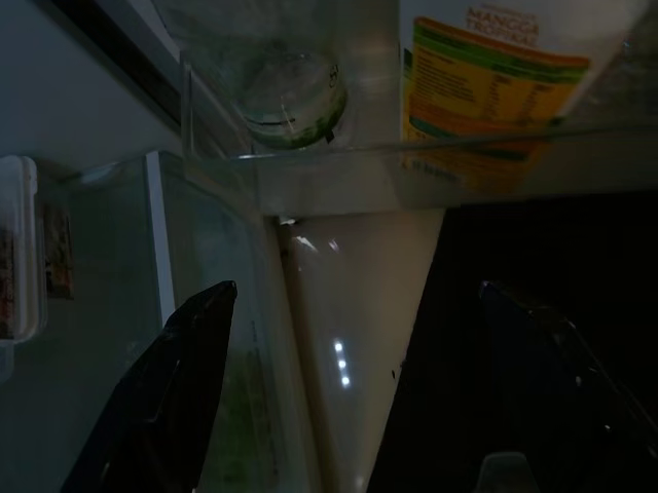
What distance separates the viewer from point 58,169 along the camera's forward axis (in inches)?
11.82

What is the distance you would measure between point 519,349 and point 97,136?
28.9 centimetres

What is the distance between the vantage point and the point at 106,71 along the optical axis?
228mm

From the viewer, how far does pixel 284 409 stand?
1.553ft

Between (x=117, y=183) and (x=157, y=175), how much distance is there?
0.041 m

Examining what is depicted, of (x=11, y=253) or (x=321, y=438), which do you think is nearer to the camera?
(x=11, y=253)

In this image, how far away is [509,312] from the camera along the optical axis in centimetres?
9.4

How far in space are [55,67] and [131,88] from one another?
0.039 meters

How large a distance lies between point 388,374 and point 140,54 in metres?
0.443

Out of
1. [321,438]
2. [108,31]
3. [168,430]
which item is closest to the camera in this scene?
[168,430]

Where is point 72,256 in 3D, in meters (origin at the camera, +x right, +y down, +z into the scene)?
(-0.192, 0.004, 0.301)

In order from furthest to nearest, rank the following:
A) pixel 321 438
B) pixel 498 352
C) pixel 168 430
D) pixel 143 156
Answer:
pixel 321 438 > pixel 143 156 > pixel 498 352 > pixel 168 430

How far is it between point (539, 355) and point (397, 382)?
0.468 m

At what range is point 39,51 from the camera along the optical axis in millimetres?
204

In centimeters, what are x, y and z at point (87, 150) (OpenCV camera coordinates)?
(-17.1, -7.1, 28.5)

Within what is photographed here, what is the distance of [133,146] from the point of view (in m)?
0.294

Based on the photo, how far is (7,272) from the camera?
0.254 meters

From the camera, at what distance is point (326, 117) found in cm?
19.3

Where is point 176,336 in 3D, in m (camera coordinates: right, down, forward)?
(-0.031, 0.017, 0.082)

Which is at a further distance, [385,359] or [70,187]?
[385,359]

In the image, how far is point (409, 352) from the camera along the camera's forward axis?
525 millimetres

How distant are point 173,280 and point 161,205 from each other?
5.7 centimetres

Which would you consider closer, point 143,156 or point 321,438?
point 143,156
